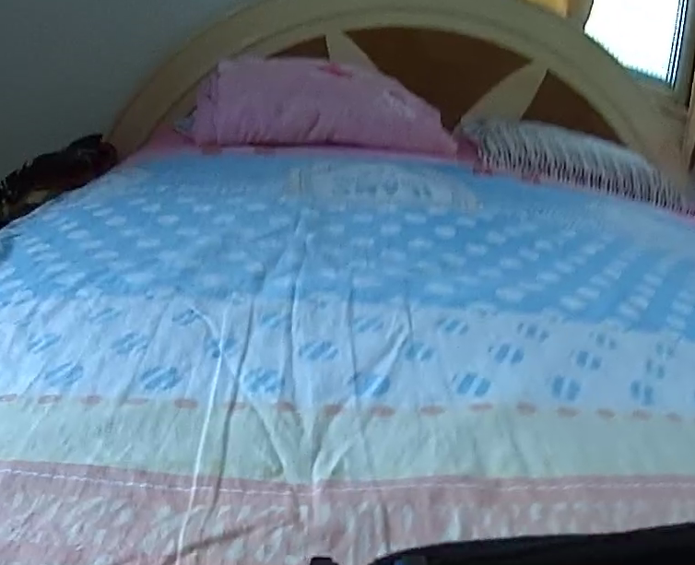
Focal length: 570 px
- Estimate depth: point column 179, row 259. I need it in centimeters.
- 56.9 cm
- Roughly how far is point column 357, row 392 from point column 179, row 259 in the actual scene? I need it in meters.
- 0.292 m
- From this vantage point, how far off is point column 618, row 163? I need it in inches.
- 56.9 in
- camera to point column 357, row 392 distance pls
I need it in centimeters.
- 36.2 cm
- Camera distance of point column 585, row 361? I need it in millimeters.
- 438 mm
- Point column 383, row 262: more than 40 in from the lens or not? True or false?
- false
